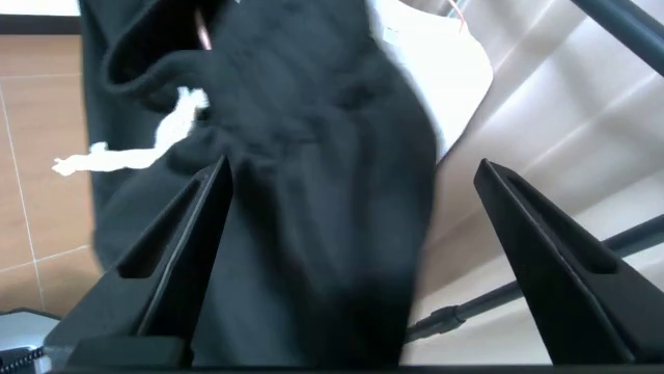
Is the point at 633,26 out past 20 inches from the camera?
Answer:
no
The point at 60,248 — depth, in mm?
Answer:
about 1005 millimeters
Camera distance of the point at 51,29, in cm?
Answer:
about 133.1 centimeters
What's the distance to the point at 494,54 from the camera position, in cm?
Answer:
about 50.1 centimeters
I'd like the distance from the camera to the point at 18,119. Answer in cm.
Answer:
about 116.2 centimeters
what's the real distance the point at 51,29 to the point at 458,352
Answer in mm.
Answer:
about 1851 millimeters
